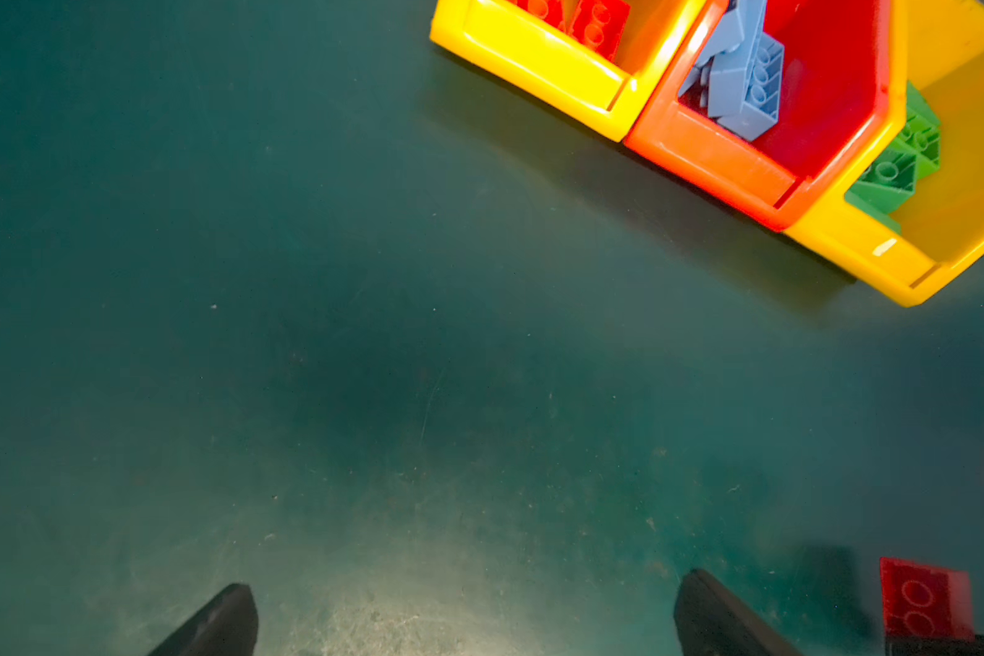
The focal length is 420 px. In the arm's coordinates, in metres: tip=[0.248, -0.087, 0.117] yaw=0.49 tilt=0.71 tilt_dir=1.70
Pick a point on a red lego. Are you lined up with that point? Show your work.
Red lego: pixel (925, 594)
Going straight down, the gripper lands at: (389, 500)
Gap right in the picture ≈ 0.290 m
Gap up in the picture ≈ -0.055 m
Picture right, in the arm's axes = (cos(yaw), sin(yaw)) = (cos(0.49), sin(0.49)) = (0.882, 0.471)
Picture up, in the arm's axes = (-sin(yaw), cos(yaw)) = (-0.471, 0.882)
Move = gap right * picture right + gap up * picture up = 0.290 * (0.882, 0.471) + (-0.055) * (-0.471, 0.882) = (0.282, 0.088) m
Target = tip + move = (0.248, -0.087) + (0.282, 0.088) = (0.530, 0.001) m
Distance to move = sqrt(0.282^2 + 0.088^2) = 0.295 m
Lined up (within 0.02 m)? 0.295 >= 0.02, so no
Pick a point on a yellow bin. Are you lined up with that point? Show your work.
Yellow bin: pixel (484, 27)
Going straight down, the gripper lands at: (389, 500)
Gap right in the picture ≈ 0.037 m
Gap up in the picture ≈ 0.220 m
Picture right, in the arm's axes = (cos(yaw), sin(yaw)) = (cos(0.49), sin(0.49)) = (0.882, 0.471)
Picture up, in the arm's axes = (-sin(yaw), cos(yaw)) = (-0.471, 0.882)
Move = gap right * picture right + gap up * picture up = 0.037 * (0.882, 0.471) + 0.220 * (-0.471, 0.882) = (-0.071, 0.211) m
Target = tip + move = (0.248, -0.087) + (-0.071, 0.211) = (0.177, 0.124) m
Distance to move = sqrt((-0.071)^2 + 0.211^2) = 0.223 m
Lined up (within 0.02 m)? 0.223 >= 0.02, so no
